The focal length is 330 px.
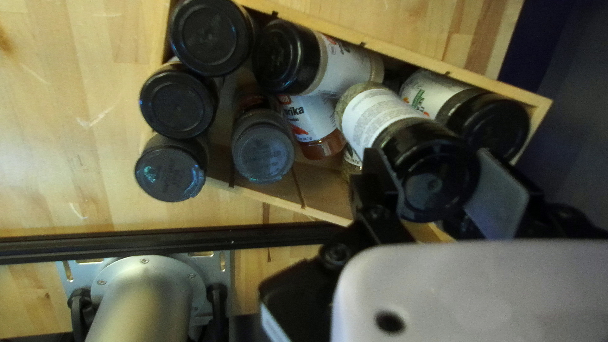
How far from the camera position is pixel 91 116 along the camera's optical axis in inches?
12.03

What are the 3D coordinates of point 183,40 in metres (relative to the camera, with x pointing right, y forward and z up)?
(-0.062, 0.181, 0.069)

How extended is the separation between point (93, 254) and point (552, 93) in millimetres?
613

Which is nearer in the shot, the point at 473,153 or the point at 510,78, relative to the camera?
the point at 473,153

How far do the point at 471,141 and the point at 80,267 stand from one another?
408 millimetres

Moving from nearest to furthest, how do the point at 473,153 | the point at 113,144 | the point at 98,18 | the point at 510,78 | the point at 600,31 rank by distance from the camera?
the point at 473,153 → the point at 98,18 → the point at 113,144 → the point at 600,31 → the point at 510,78

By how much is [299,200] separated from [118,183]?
0.637ft

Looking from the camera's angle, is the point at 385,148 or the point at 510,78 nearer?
the point at 385,148

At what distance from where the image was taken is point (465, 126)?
0.221 meters

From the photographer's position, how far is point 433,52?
0.334 meters

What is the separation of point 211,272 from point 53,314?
199 mm

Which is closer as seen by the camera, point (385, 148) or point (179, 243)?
point (385, 148)

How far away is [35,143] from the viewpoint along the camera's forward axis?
1.011ft

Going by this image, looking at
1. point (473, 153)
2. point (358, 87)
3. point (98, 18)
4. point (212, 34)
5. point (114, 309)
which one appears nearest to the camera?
point (473, 153)

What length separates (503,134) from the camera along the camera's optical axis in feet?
0.734

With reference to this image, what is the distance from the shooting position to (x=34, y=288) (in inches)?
15.02

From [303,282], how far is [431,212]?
0.081 m

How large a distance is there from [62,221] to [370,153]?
34.4 centimetres

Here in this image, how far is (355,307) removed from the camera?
3.02 inches

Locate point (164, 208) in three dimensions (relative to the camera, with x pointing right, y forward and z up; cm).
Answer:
(-14.5, 36.3, -4.7)

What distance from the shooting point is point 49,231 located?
352 mm

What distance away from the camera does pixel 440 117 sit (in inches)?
9.62

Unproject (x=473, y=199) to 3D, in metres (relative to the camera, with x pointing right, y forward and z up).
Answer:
(0.082, 0.155, -0.016)
